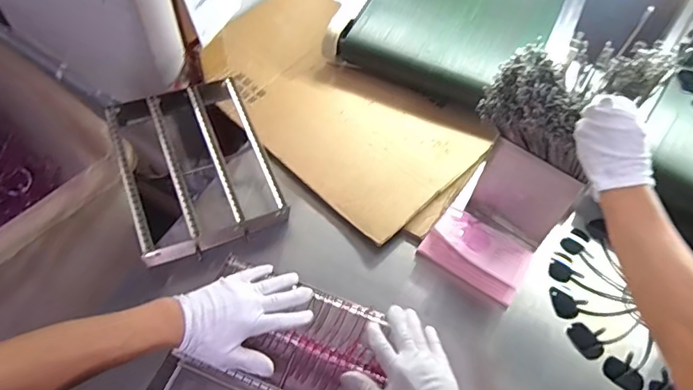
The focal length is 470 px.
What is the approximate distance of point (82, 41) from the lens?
97.4cm

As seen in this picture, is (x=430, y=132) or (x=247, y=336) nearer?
(x=247, y=336)

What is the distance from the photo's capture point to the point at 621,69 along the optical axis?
2.071 feet

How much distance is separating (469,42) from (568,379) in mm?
661

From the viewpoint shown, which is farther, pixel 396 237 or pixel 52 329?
pixel 396 237

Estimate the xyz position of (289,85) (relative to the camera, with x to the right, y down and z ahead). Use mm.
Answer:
(-124, -242, 1028)

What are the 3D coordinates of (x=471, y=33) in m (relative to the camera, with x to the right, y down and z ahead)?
(0.268, -0.349, 0.996)

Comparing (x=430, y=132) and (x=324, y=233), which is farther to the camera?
(x=430, y=132)

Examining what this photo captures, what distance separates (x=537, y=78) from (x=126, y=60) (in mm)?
828

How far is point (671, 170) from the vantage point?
0.813 metres

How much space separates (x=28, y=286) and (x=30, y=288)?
0.013m

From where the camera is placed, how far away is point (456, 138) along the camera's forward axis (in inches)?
38.02

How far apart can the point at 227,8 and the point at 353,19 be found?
0.948 feet

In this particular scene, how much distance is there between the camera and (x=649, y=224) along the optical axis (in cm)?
49.6

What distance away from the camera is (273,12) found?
114.9cm

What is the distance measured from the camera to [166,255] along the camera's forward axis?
76.3 cm

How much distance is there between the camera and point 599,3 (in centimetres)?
103.1

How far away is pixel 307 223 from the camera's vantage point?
2.899ft

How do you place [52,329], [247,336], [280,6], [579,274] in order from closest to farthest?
[52,329], [247,336], [579,274], [280,6]

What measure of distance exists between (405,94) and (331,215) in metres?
0.332

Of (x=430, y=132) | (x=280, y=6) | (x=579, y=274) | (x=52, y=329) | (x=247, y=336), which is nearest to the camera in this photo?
(x=52, y=329)

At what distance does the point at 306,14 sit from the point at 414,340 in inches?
35.42

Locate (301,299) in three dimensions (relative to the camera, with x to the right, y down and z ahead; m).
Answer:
(-0.061, 0.142, 0.655)
